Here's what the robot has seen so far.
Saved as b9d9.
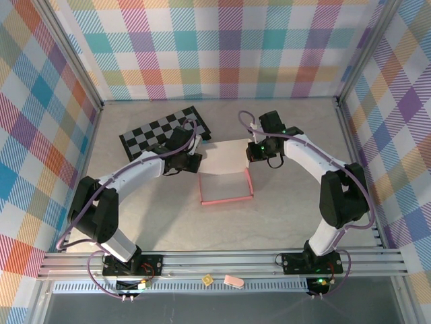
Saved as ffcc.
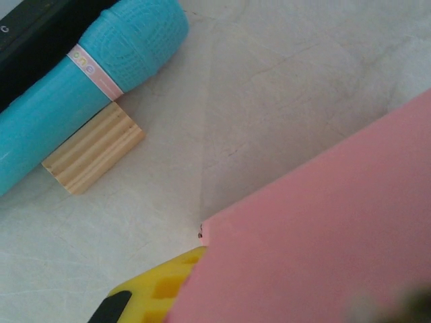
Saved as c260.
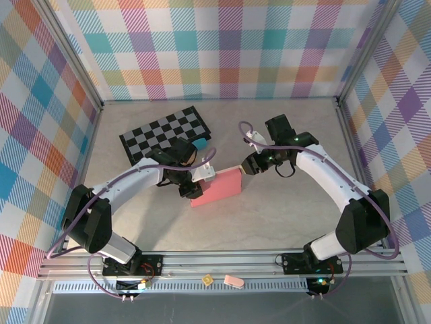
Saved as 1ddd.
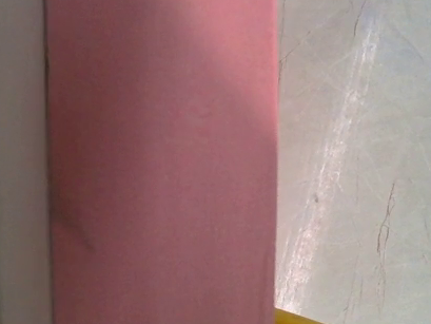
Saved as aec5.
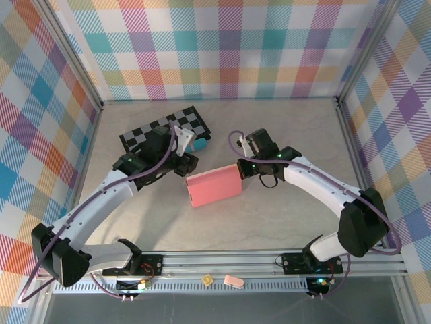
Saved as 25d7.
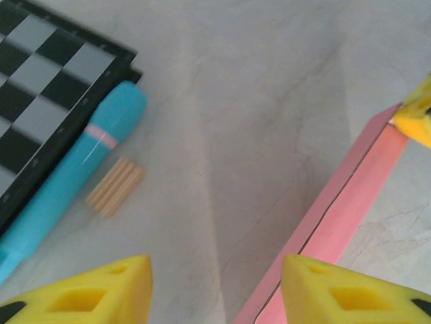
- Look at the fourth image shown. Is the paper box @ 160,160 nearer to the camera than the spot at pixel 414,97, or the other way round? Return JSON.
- {"estimate": "paper box @ 160,160"}
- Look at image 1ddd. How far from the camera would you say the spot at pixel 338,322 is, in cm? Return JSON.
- {"estimate_cm": 19.4}
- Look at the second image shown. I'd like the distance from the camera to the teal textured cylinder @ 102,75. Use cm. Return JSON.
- {"estimate_cm": 14.9}
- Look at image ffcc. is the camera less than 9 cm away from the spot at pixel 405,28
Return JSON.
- {"estimate": false}
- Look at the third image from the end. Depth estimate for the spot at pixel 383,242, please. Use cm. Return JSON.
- {"estimate_cm": 19.7}
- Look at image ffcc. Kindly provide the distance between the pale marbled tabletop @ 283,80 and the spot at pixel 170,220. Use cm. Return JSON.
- {"estimate_cm": 13.6}
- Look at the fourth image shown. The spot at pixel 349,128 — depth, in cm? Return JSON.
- {"estimate_cm": 19.4}
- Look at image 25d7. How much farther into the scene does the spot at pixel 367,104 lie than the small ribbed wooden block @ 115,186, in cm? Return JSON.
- {"estimate_cm": 6.9}
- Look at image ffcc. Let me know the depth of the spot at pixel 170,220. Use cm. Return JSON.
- {"estimate_cm": 18.6}
